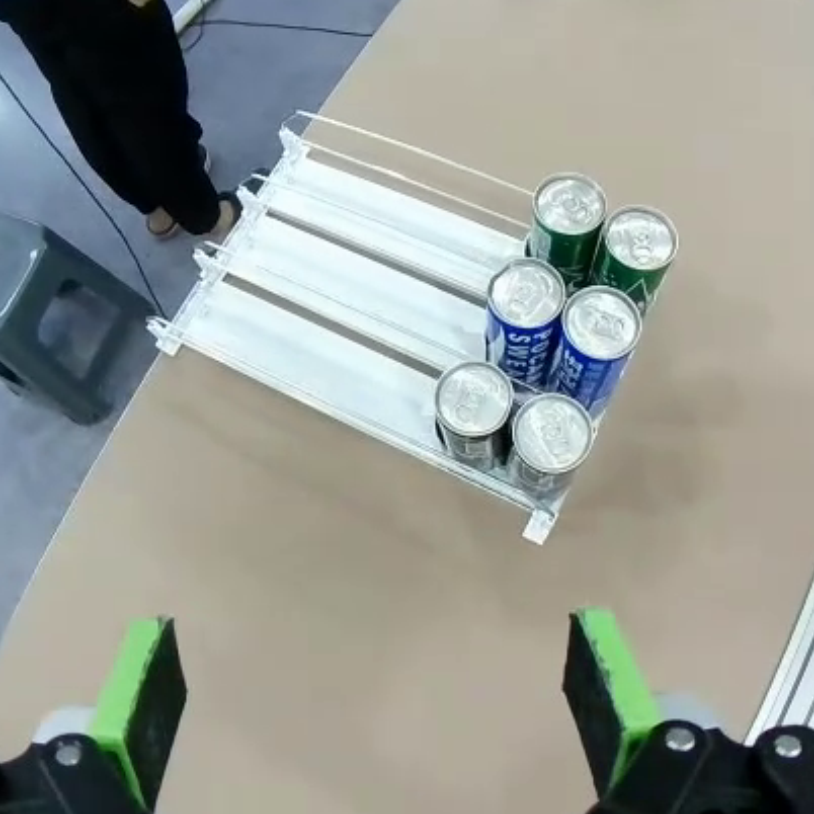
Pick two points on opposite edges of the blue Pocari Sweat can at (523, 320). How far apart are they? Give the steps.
True size: about 4.6 cm
Opposite edges: (488, 314), (557, 327)
Apparent size = sqrt((557 - 488)^2 + (327 - 314)^2) = 70 px
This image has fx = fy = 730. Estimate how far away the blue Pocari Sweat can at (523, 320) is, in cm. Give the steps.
Distance from the camera = focal length * true size / apparent size = 730 * 4.6 / 70 = 48.0 cm
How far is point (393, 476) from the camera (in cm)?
58.6
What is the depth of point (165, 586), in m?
0.583
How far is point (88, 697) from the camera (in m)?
0.561
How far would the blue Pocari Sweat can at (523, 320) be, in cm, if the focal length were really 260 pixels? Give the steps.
Distance from the camera = focal length * true size / apparent size = 260 * 4.6 / 70 = 17.1 cm
